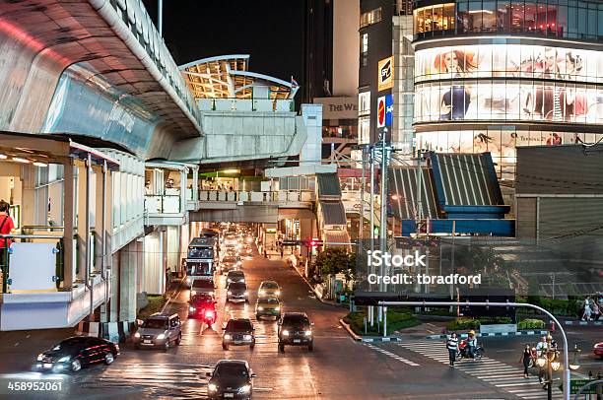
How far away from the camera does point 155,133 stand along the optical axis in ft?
138

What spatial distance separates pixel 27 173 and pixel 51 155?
9605 millimetres

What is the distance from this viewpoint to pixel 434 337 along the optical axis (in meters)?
41.8

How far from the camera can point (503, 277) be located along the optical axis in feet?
151

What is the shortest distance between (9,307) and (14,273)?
0.37 meters

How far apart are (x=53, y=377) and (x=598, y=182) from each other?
4477cm

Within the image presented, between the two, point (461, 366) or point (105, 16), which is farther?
point (461, 366)

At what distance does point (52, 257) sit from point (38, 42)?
6.75m

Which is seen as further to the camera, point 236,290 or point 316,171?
point 316,171

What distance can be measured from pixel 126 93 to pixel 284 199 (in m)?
42.8

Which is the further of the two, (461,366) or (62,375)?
(461,366)

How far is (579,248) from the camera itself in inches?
2141

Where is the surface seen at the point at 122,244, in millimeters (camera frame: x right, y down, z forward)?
(-5598, 1403, 28844)

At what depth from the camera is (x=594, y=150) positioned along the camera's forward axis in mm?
62562

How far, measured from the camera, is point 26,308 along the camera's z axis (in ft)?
31.3

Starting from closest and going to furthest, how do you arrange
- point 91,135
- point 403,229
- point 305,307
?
1. point 91,135
2. point 305,307
3. point 403,229

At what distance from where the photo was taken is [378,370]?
31.5 meters

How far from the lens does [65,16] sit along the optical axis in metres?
13.7

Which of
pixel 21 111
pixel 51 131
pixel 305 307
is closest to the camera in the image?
pixel 21 111

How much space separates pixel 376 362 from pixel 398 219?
102 feet

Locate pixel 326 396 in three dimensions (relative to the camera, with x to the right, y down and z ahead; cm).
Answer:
(71, 554, 2595)

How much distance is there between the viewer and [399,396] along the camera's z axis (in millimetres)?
26531

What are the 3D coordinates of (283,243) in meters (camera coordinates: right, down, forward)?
(-0.69, 1.67, 35.12)
